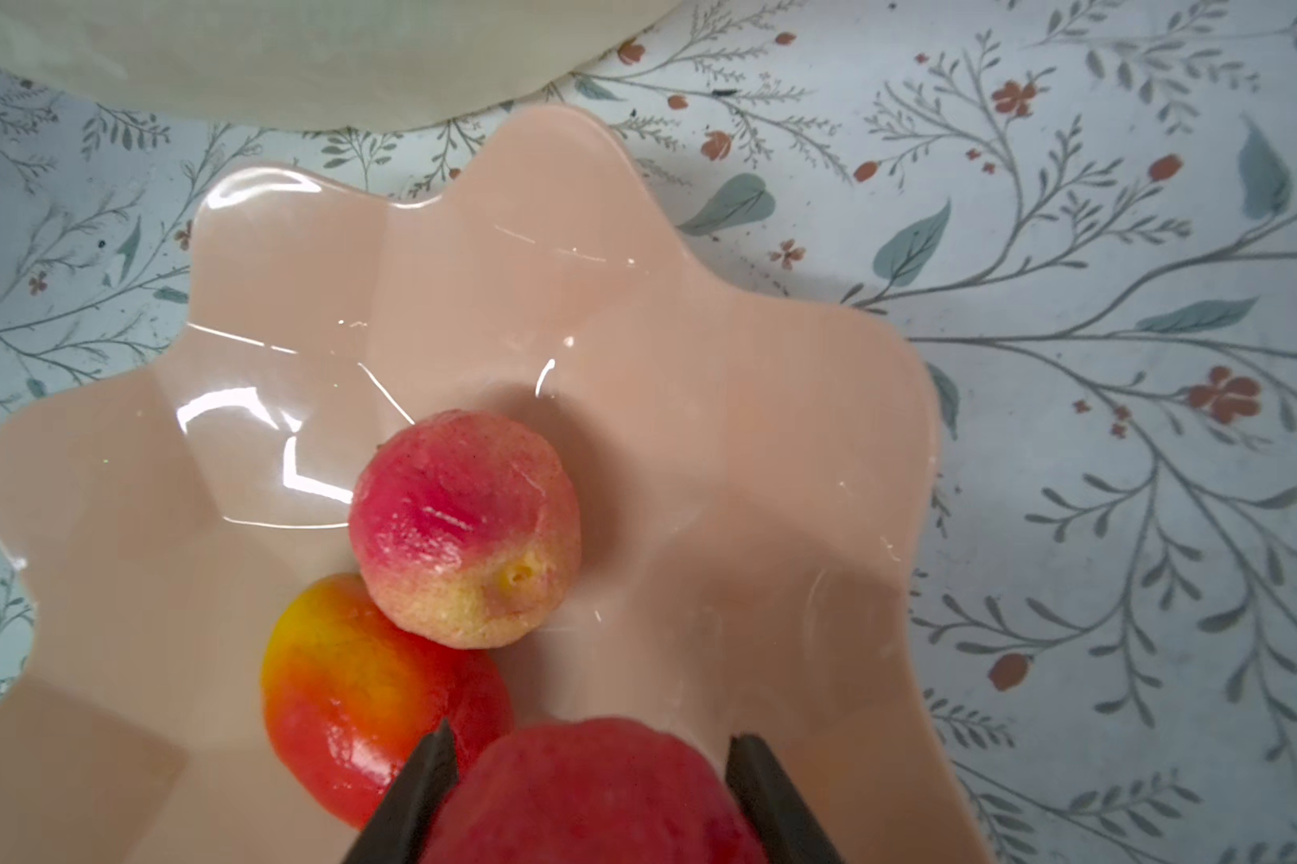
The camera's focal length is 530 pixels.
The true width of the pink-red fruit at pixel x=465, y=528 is 57 millimeters.
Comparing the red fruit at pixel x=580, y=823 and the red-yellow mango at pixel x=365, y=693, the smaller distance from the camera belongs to the red fruit.
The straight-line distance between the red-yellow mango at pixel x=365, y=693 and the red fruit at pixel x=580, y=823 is 93 millimeters.
